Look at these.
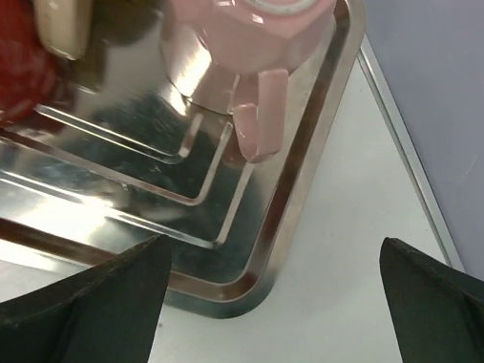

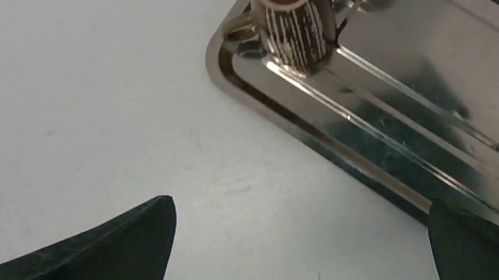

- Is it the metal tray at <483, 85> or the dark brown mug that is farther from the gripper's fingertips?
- The metal tray.
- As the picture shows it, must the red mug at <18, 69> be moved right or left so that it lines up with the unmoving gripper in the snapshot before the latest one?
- Right.
